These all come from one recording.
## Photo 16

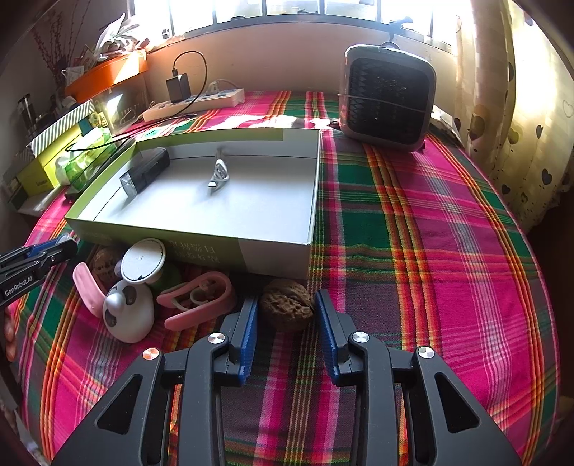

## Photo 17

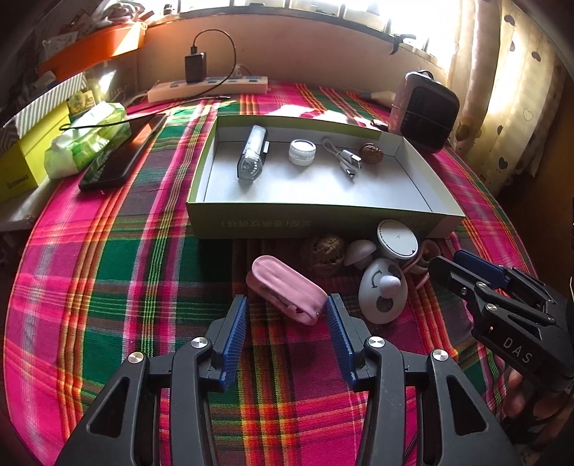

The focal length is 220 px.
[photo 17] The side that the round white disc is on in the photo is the right.
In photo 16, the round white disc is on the left.
